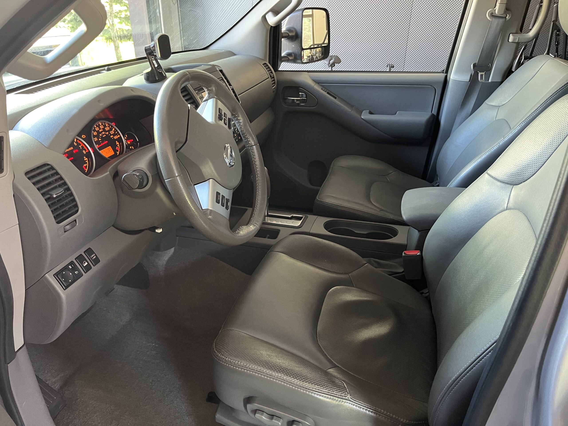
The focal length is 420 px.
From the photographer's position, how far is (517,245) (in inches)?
31.8

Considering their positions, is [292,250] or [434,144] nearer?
[292,250]

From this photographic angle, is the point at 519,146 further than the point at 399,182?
No

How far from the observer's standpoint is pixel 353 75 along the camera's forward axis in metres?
2.33

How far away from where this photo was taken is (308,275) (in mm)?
1220

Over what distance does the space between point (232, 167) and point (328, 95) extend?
1.32m

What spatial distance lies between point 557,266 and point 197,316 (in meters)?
1.46

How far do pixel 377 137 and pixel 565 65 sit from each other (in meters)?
1.02

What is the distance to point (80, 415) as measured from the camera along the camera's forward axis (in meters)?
1.34

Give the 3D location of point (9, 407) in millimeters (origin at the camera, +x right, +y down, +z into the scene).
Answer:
(-638, 451, 970)

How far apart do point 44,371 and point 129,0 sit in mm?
1675

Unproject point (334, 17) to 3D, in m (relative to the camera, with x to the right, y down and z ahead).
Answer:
(0.37, -1.40, 3.00)

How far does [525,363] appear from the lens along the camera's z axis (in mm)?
607

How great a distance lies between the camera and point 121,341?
1632 millimetres

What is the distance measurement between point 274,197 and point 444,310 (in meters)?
1.62

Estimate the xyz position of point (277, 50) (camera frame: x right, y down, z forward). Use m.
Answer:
(-0.04, -0.95, 2.43)

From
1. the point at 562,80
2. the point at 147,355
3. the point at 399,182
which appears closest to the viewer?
the point at 562,80

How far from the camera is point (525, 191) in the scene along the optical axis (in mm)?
879

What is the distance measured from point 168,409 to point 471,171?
1.32 meters

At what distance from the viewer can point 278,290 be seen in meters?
1.13

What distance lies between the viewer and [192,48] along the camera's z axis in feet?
7.91

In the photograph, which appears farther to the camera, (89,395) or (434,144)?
(434,144)

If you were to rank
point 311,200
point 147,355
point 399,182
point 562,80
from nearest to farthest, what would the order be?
point 562,80, point 147,355, point 399,182, point 311,200
